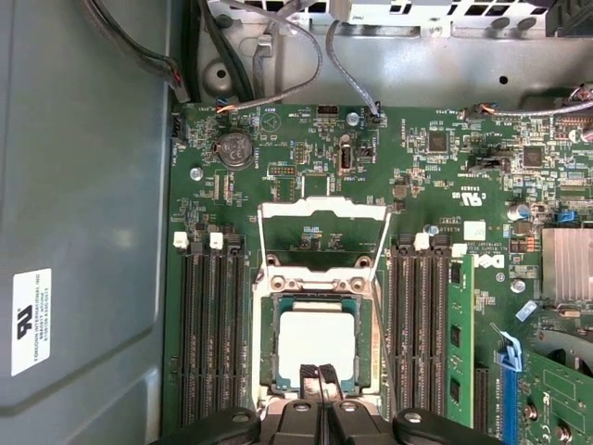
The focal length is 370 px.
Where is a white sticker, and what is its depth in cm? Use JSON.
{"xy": [30, 321], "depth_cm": 11.2}
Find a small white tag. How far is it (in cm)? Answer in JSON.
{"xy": [474, 231], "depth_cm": 22.0}
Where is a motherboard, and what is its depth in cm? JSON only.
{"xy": [305, 149], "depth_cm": 22.3}
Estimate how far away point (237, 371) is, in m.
0.216
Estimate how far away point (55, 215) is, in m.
0.123
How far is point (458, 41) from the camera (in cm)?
24.0
